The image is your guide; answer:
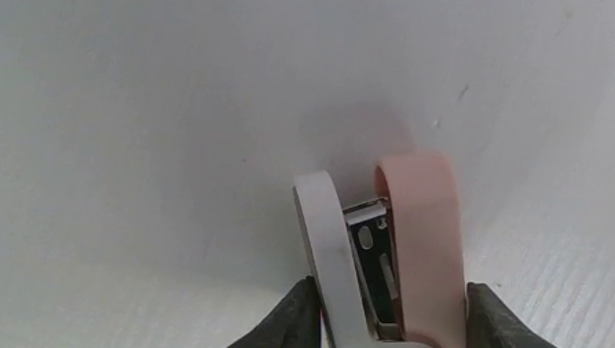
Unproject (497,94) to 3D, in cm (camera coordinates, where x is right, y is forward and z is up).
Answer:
(4.9, 14.8, 2.0)

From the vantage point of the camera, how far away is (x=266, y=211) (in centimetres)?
14.9

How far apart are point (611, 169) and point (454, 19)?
2.45 inches

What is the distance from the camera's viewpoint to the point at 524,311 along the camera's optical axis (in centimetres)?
16.3

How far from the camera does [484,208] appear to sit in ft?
0.508

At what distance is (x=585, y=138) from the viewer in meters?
0.153

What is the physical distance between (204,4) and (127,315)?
76mm

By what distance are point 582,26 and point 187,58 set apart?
97 millimetres

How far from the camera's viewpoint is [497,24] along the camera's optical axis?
5.69 inches

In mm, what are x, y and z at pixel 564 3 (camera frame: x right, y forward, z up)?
(65, 145, 43)

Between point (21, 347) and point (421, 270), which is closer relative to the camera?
point (421, 270)

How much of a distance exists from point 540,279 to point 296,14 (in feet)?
0.321

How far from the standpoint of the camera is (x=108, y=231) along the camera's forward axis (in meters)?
0.146

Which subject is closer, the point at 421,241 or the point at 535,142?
the point at 421,241

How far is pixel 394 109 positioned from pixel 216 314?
6.8 centimetres

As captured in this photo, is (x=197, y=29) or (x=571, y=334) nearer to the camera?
(x=197, y=29)

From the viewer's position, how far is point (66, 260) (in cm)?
14.6

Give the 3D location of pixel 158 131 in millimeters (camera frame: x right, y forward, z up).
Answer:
(-33, 142, 9)

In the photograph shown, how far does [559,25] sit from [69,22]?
113mm

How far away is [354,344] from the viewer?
5.07 inches

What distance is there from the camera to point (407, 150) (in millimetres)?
149
